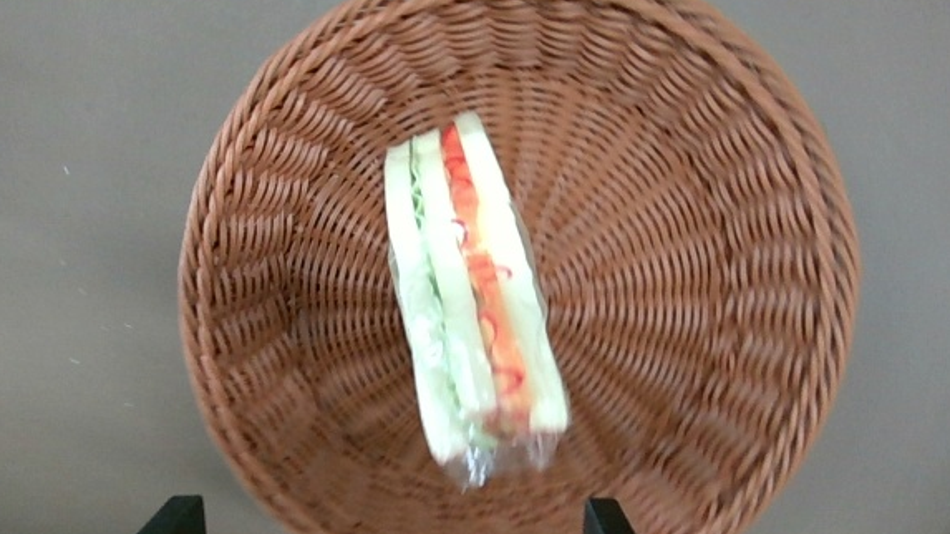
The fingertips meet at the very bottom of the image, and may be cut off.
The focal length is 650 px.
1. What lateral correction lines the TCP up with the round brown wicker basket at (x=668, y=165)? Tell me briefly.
Maybe 11.8 cm right.
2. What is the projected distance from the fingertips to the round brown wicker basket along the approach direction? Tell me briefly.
Approx. 15.7 cm.
